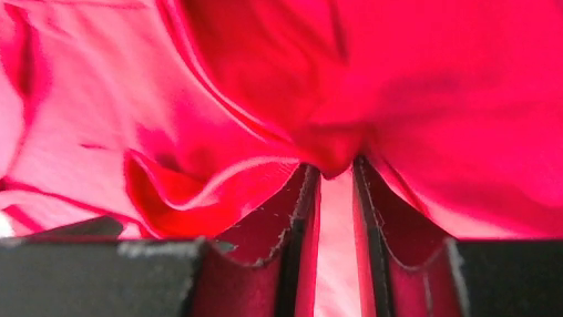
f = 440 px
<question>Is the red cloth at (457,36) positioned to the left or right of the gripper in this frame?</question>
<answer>Right, judging by the image.</answer>
